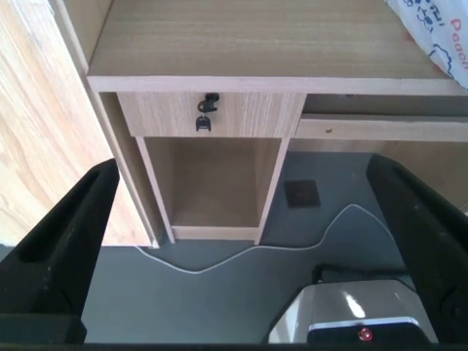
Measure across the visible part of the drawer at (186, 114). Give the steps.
Physical size ≈ 28.4 cm
Edges: (124, 114), (299, 115)
Apparent size = √((299 - 124)² + (115 - 114)²) = 175 px
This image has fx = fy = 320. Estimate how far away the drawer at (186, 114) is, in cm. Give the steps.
Distance from the camera = focal length × physical size / apparent size = 320 × 28.4 / 175 = 51.9 cm
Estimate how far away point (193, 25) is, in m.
0.498
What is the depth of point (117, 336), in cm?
90.9
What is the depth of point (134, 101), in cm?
49.4
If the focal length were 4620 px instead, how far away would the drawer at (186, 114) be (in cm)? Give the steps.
Distance from the camera = focal length × physical size / apparent size = 4620 × 28.4 / 175 = 749.8 cm
